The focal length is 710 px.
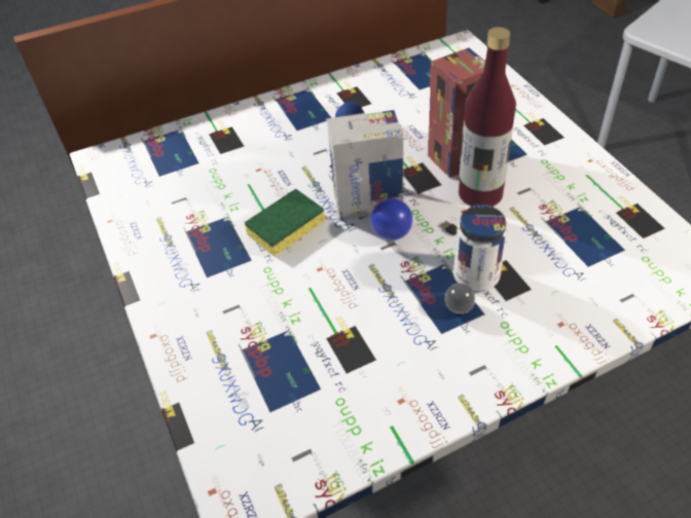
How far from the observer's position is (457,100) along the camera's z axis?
1092 mm

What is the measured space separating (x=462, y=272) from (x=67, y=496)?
1234 millimetres

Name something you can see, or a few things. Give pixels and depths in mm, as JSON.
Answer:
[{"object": "sponge", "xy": [285, 221], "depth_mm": 1125}, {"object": "box", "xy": [365, 161], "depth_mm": 1074}, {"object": "jar", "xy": [479, 247], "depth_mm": 968}, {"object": "ball", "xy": [392, 219], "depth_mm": 1075}]

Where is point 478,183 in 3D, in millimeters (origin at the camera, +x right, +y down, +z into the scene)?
(214, -121, 1120)

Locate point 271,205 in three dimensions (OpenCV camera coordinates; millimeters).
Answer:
(-118, -88, 1152)

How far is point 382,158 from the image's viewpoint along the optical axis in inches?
42.30

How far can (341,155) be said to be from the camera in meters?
1.057

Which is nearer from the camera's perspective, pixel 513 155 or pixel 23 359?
pixel 513 155

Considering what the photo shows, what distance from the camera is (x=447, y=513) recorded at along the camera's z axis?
1647 millimetres

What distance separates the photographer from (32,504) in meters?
1.737

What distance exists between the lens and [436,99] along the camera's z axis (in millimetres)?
1140

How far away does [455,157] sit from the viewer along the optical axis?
1.183 metres

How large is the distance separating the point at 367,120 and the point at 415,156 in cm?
20.5

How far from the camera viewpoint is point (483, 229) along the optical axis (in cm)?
96.3

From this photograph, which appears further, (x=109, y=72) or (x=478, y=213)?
(x=109, y=72)

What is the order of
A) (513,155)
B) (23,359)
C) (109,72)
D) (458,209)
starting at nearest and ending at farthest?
(458,209)
(513,155)
(109,72)
(23,359)

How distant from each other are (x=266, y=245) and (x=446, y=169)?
0.339 m

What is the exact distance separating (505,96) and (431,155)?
248mm
